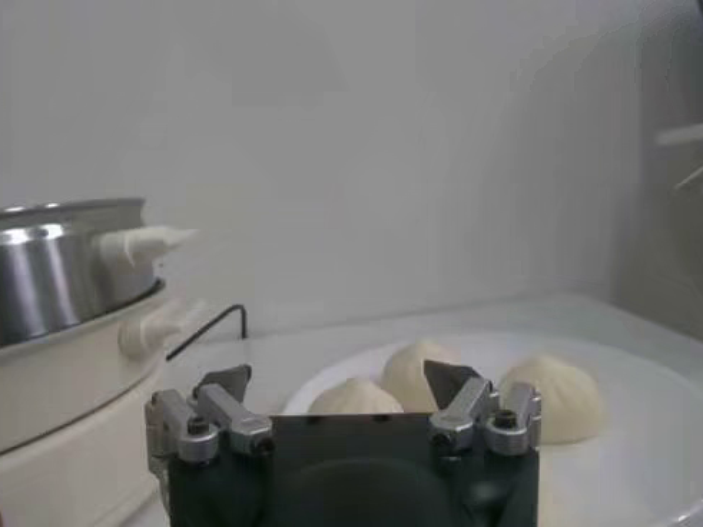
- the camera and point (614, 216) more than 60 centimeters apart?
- Yes
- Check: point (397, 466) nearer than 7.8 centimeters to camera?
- No
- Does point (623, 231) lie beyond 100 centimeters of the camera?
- No
